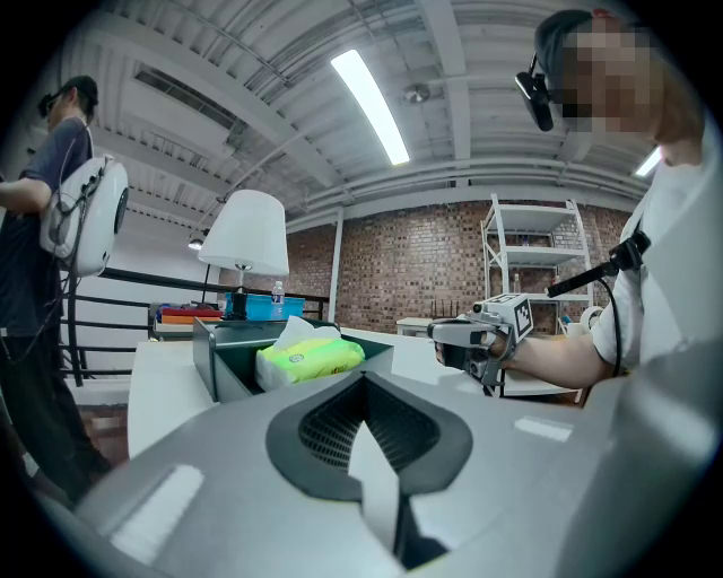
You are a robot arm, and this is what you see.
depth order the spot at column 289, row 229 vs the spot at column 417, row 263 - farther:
the spot at column 289, row 229
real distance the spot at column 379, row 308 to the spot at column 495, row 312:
2.35 m
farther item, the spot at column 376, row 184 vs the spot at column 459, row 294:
the spot at column 376, row 184
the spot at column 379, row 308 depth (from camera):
2.58 m
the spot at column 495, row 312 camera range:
0.25 m
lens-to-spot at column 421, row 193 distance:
2.51 m
